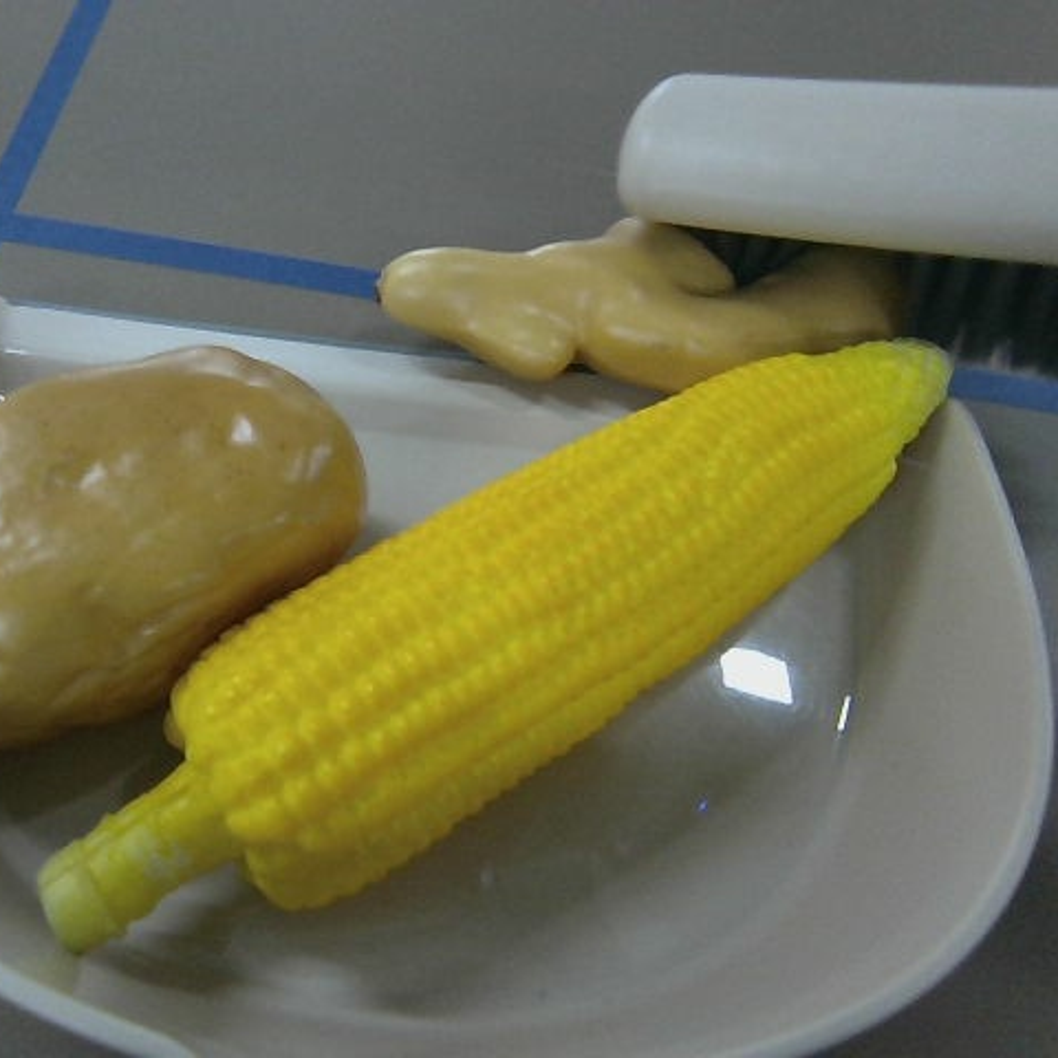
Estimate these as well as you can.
Operator: Suppose the brown potato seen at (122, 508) is centered in the frame; which way should the camera turn to center the yellow corn cob instead, right or left?
Robot: right
Operator: A curtain drawn sideways across the camera's view hides the brown potato sooner than the knobbly ginger root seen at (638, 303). Was it drawn from the right or left?
Robot: left
Operator: Which way do you tap the yellow corn cob, right or left in this view, to open the gap between it and the knobbly ginger root?
Robot: left
Operator: If the photo were read like a map with north at the top, which of the knobbly ginger root or the yellow corn cob would be further north?
Robot: the knobbly ginger root
